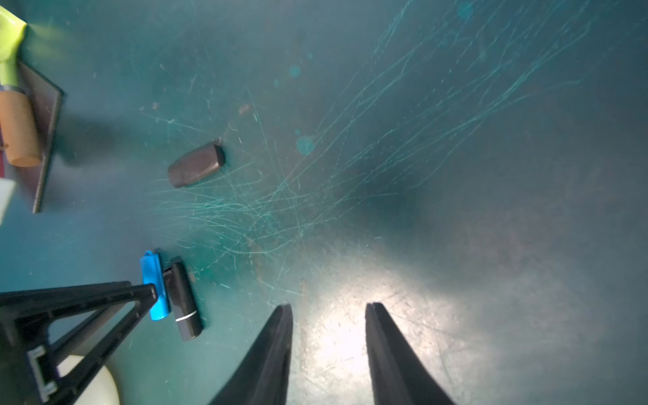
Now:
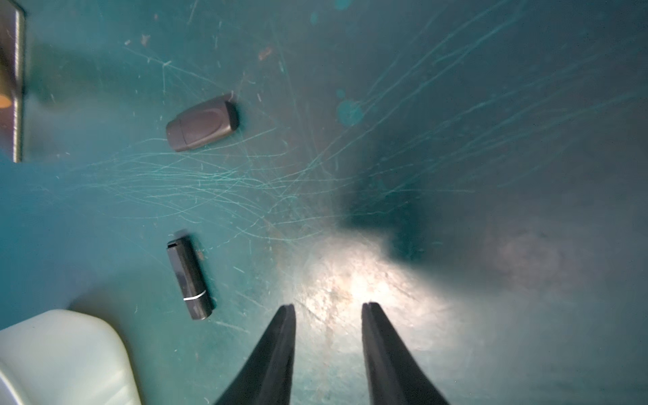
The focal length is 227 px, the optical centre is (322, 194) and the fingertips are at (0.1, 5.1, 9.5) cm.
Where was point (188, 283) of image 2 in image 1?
[181, 303]
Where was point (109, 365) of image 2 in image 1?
out of view
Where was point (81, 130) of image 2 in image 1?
[97, 179]
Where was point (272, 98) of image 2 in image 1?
[250, 139]
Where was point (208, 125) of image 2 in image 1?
[201, 163]
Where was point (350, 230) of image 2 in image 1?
[313, 236]
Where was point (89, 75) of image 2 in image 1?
[109, 135]
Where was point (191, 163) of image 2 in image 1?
[187, 197]
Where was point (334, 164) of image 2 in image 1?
[297, 184]
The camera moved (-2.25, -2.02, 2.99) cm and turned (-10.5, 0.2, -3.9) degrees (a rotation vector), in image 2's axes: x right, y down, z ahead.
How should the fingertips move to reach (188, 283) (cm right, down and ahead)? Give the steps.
Match in image 1: (181, 303)
Lens distortion: small
Without the rotation = (181, 303) rotated by (10.5, -0.2, 3.9) degrees = (183, 247)
Disparity in y = 247 − 283 = -36 px
Pixels from centre = 247 − 194 = 53 px
Depth = (focal length × move down − pixels from centre × move ahead) / disparity = (227 × (-2.02) − 53 × 2.99) / (-36) = (-458.54 − 158.47) / (-36) = -617.01 / (-36) = 17.1 cm
Right of the camera ≈ -10.1 cm
Down from the camera ≈ 6.3 cm
From the fingertips = (right, down, depth) − fingertips = (-10.1, 6.3, 17.1) − (0.1, 5.1, 9.5) = (-10.2, 1.2, 7.6) cm
If I closed now, would that point be between the fingertips? no
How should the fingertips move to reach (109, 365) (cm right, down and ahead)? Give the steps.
Match in image 1: out of view, so can't triangulate
Depth ≈ 20.8 cm
Right of the camera ≈ -19.6 cm
Down from the camera ≈ 14.6 cm
From the fingertips = (right, down, depth) − fingertips = (-19.6, 14.6, 20.8) − (0.1, 5.1, 9.5) = (-19.7, 9.5, 11.3) cm
If I closed now, would that point be between the fingertips? no
